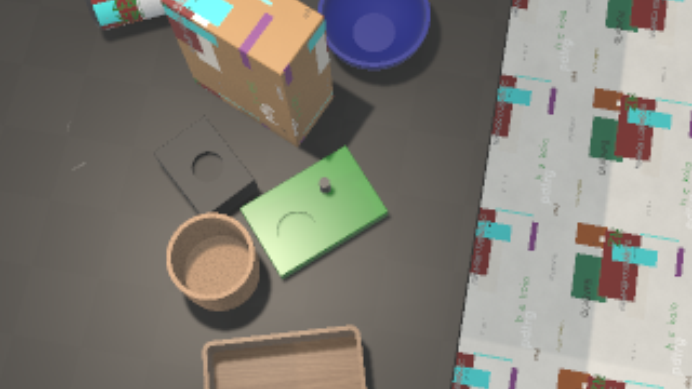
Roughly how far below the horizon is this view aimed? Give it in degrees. approximately 75 deg
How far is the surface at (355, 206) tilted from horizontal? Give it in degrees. approximately 0 deg
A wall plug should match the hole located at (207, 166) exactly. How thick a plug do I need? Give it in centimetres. approximately 2.6 cm
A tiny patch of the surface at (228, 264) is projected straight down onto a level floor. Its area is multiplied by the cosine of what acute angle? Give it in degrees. approximately 0 deg
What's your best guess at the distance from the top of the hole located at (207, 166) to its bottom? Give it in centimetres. approximately 0.9 cm
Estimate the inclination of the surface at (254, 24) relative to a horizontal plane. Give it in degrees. approximately 0 deg
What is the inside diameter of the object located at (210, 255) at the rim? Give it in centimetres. approximately 6.1 cm
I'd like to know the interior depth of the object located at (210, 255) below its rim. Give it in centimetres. approximately 5.7 cm
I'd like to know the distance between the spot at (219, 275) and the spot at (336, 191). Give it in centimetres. approximately 11.9 cm
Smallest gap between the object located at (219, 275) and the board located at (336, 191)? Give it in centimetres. approximately 0.6 cm
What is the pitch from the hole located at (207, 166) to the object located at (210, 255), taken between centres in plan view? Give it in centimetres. approximately 8.2 cm
